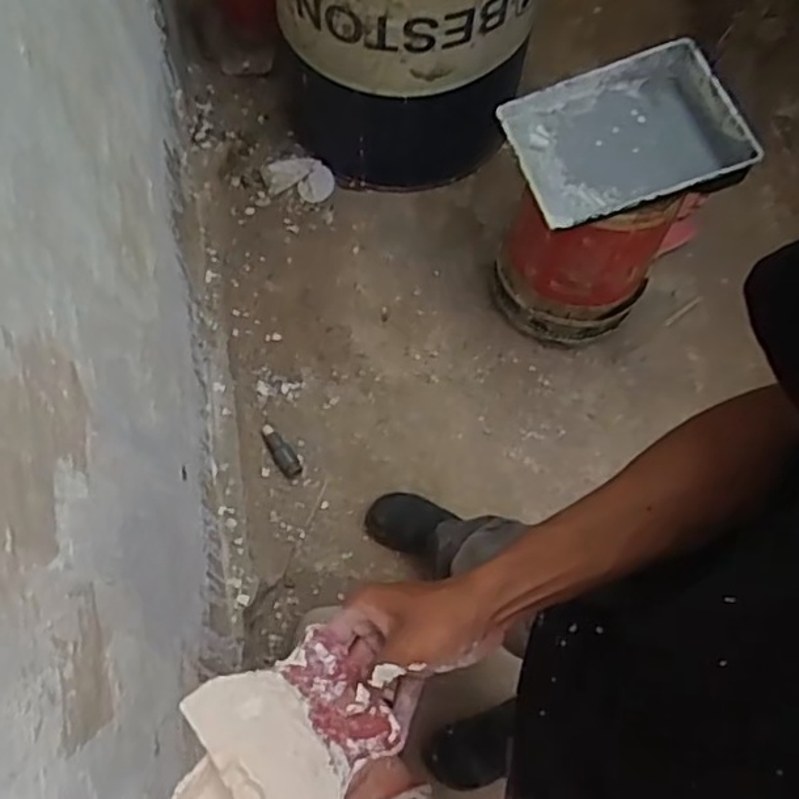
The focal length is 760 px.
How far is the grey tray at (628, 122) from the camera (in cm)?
129.7
